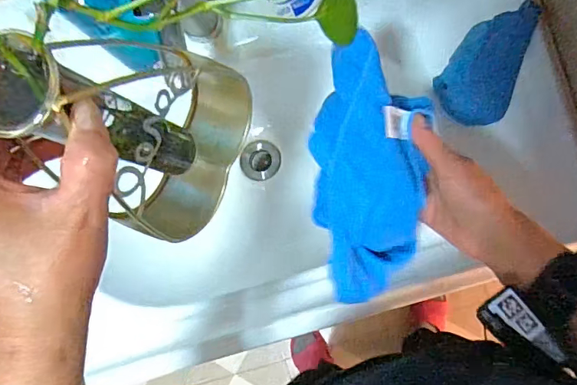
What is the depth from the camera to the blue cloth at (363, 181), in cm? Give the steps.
Edge pixels: (367, 30), (344, 303)
Actual size across the line of sight ≈ 25.5 cm
Apparent size = √((367 - 344)² + (303 - 30)²) = 274 px
Focal length ≈ 460 px
Distance from the camera = focal length · actual size / apparent size = 460 · 25.5 / 274 = 42.8 cm
